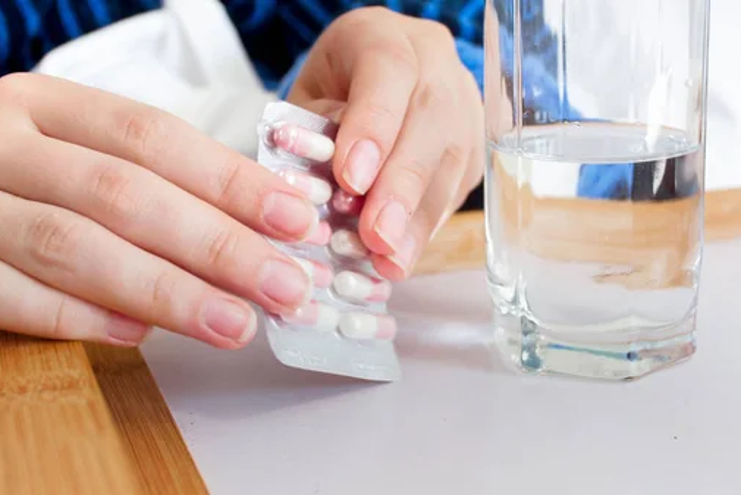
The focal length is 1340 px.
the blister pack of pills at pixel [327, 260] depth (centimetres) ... 40.2
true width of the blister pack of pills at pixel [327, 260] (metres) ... 0.037
